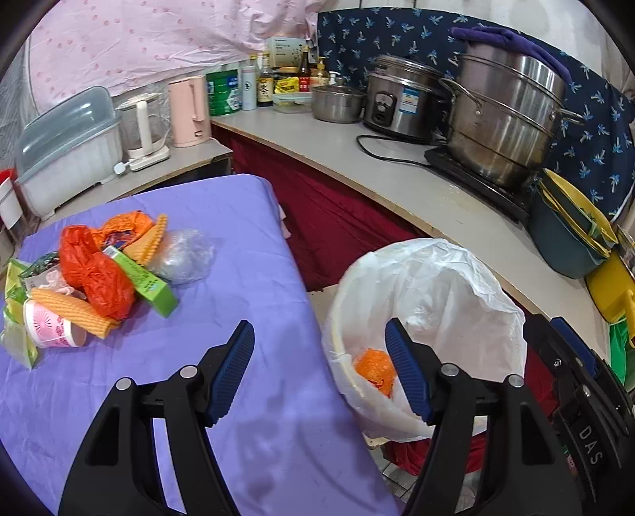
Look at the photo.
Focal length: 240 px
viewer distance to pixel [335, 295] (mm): 261
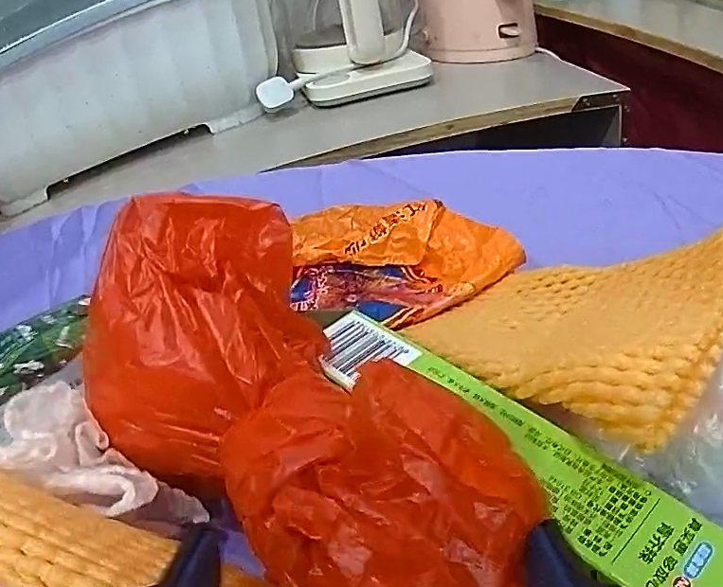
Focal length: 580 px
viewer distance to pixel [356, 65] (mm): 612
